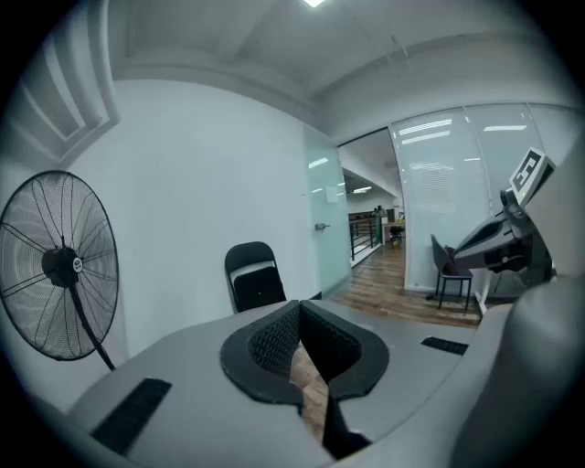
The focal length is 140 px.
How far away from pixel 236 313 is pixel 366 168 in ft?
14.513

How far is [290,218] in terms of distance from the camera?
1.511m

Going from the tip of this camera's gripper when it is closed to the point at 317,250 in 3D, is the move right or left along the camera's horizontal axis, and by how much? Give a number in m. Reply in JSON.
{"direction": "right", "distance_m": 0.254}

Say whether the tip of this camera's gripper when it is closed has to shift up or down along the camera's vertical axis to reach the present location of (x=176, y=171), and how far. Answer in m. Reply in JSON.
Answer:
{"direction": "up", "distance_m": 0.512}

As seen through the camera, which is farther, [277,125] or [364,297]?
[364,297]

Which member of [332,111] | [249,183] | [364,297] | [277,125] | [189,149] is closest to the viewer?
[189,149]

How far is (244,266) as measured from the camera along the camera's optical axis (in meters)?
1.098

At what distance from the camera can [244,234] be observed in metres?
1.160

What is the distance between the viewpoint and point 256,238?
48.69 inches

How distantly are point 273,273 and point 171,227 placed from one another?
2.988 feet

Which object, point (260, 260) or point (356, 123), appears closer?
point (260, 260)

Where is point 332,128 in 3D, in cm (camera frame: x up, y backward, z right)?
(183.4, -203.5, 62.5)

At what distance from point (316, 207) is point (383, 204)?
4143 mm

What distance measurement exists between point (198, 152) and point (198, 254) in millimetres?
811

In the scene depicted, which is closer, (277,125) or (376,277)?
(277,125)

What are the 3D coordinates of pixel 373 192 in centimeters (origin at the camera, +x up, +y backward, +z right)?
(144.2, -439.6, 270.4)

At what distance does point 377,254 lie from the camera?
3.561 meters

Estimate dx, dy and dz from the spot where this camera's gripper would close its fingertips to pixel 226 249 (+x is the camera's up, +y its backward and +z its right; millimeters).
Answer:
(-75, -941, -578)

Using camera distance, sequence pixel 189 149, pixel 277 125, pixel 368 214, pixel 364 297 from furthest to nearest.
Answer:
pixel 368 214 > pixel 364 297 > pixel 277 125 > pixel 189 149

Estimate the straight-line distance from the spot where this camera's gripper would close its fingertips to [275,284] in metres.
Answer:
1.221

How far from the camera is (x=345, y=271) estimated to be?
85.14 inches

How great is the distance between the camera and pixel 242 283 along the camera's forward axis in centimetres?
104.5

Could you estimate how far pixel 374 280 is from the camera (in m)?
2.140

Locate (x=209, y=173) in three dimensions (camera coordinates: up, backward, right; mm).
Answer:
(483, -952, -693)

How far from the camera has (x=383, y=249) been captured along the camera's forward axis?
405.6 cm

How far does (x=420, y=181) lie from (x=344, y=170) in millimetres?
1729

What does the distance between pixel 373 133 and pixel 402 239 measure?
14.351ft
